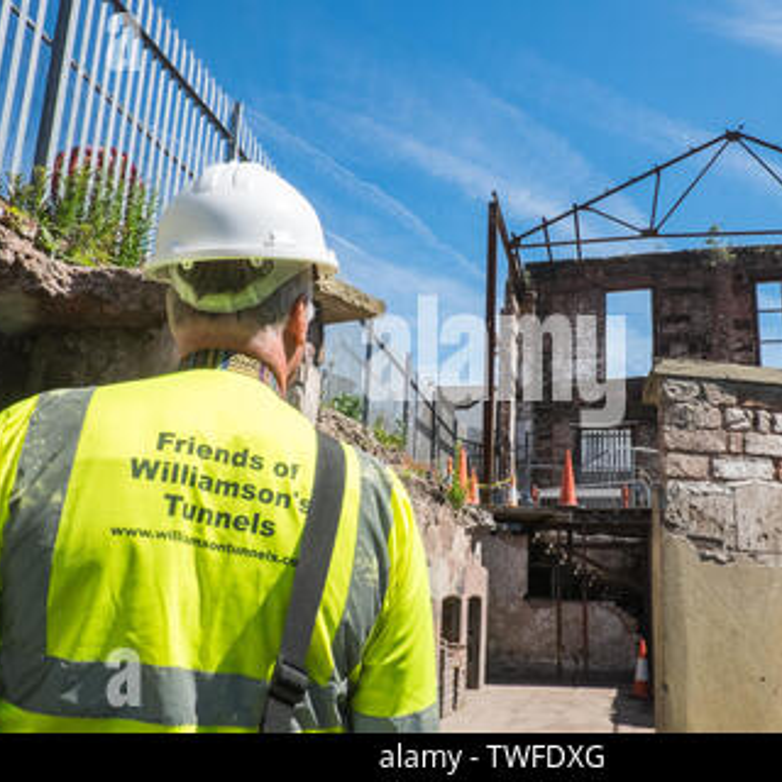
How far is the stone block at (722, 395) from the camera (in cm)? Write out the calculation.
Edges: (705, 395), (736, 395)
Real span ≈ 20.8 cm
Apparent span = 736 − 705 = 31 px
Focal length ≈ 760 px
Distance from the camera = focal length × real span / apparent span = 760 × 20.8 / 31 = 509.9 cm
